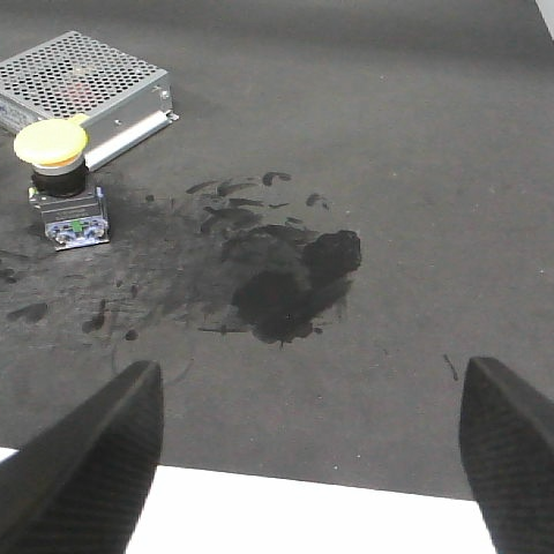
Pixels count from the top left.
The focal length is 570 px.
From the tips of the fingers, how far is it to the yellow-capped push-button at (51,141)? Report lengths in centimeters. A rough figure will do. 27 centimeters
